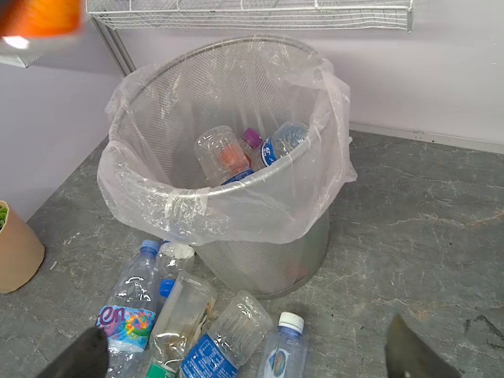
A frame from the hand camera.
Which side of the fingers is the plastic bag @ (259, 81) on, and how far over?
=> Right 24 mm
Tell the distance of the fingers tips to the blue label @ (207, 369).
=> 366 mm
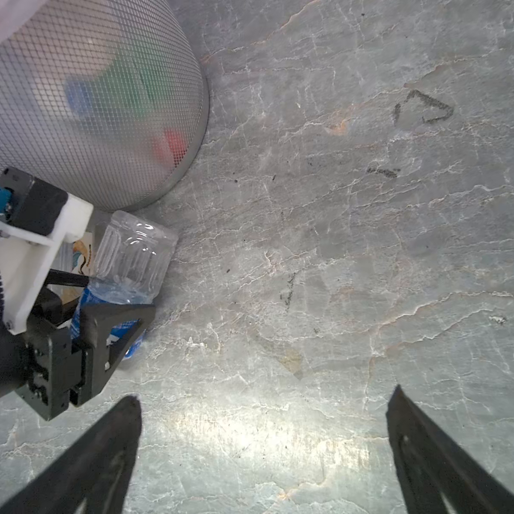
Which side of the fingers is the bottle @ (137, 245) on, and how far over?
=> Left 126 mm
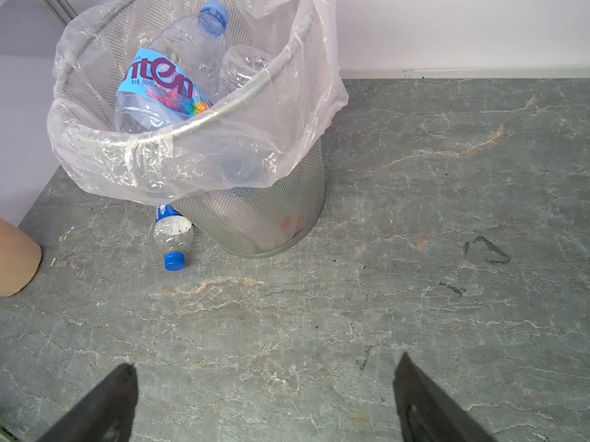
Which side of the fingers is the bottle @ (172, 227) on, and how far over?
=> Left 139 mm
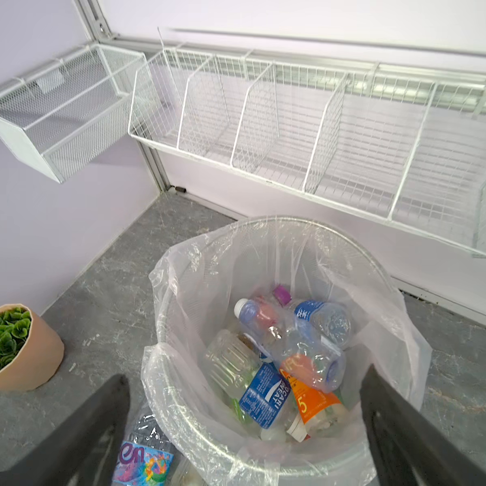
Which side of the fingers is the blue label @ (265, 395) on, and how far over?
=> Right 30 mm
